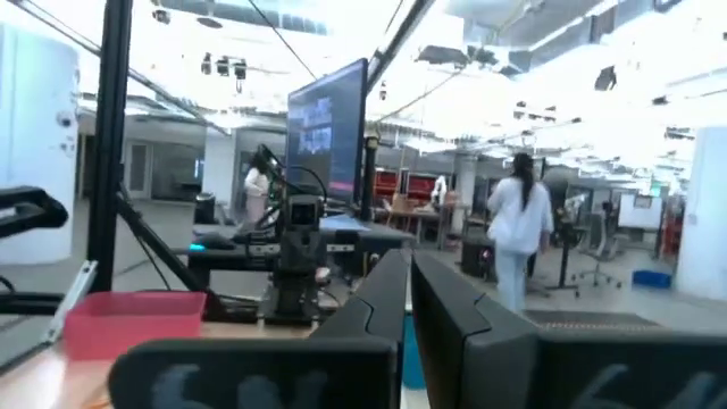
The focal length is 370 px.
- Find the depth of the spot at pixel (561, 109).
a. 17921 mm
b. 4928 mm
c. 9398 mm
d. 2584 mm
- b
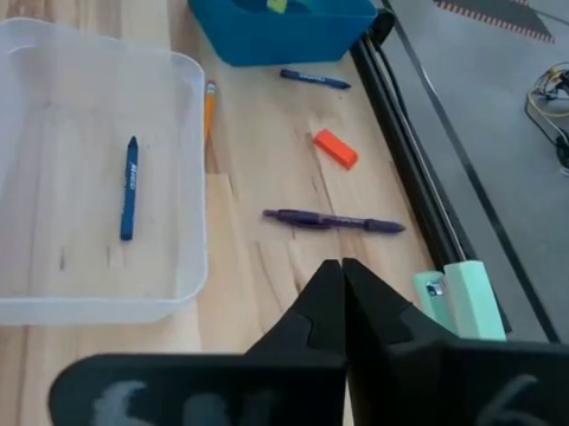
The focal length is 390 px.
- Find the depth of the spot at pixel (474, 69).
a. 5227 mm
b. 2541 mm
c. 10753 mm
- b
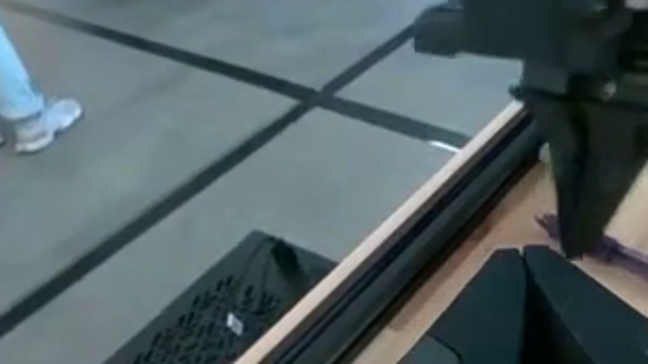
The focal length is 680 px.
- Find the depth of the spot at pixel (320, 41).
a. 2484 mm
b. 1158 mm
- a
